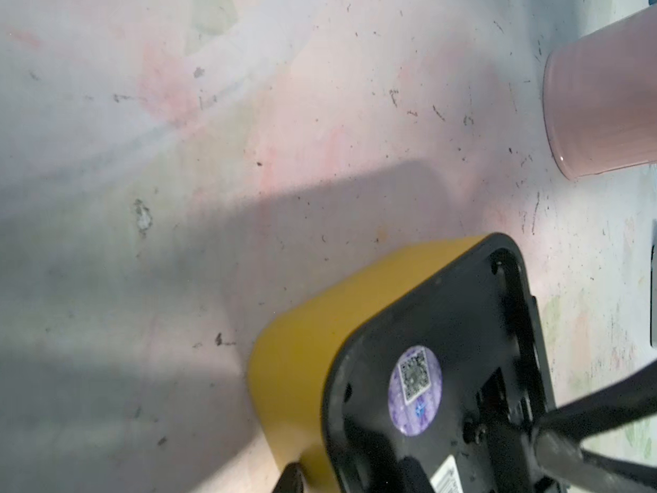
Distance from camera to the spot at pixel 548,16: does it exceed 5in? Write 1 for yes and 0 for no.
1

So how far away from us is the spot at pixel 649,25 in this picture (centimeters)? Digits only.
19.5

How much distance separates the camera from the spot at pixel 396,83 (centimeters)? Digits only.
14.6

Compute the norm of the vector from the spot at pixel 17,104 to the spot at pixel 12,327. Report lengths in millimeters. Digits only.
43

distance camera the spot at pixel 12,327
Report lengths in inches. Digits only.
3.0

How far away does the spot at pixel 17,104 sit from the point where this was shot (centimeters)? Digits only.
7.9

